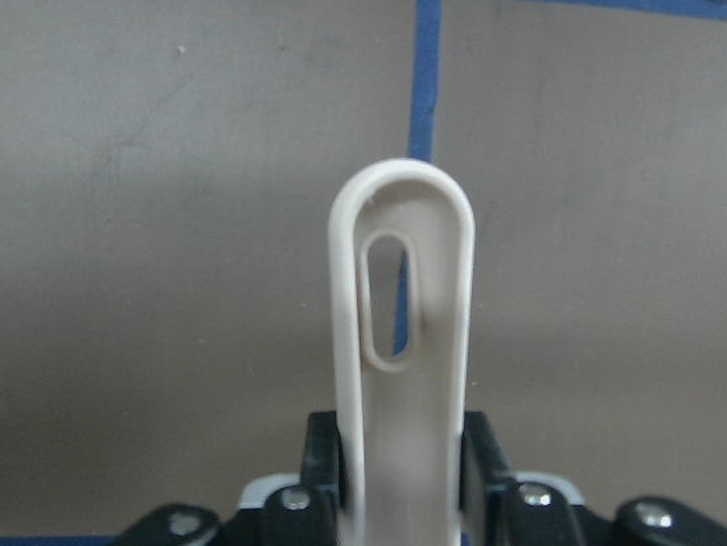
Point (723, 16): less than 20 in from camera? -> Yep
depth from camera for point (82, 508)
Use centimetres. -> 25.5 cm
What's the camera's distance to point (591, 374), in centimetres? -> 27.7 cm
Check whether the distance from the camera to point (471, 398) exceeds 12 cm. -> Yep
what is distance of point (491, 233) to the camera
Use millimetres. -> 264 mm
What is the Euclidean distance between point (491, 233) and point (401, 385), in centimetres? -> 13.0 cm
